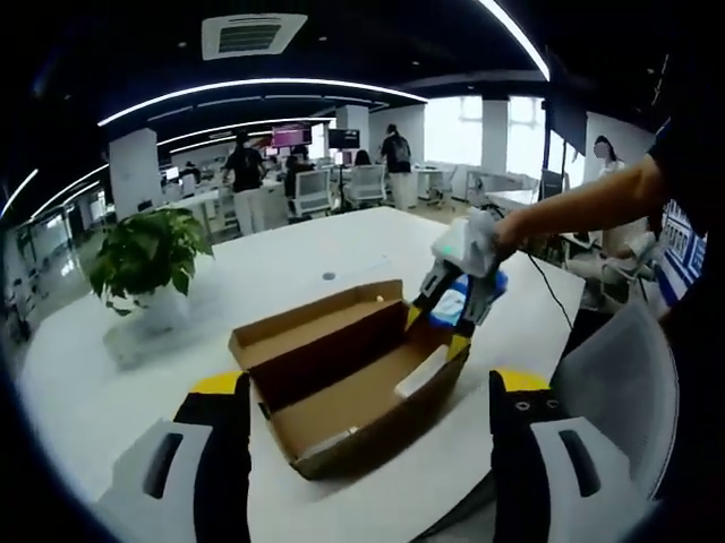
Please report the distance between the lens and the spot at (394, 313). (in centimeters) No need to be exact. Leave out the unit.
43
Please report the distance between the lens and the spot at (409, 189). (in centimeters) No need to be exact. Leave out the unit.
415
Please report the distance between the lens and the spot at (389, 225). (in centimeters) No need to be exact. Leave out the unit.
110
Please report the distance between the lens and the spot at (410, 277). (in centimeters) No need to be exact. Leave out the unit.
68
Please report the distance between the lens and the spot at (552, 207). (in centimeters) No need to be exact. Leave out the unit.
26
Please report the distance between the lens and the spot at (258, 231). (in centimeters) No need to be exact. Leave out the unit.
272
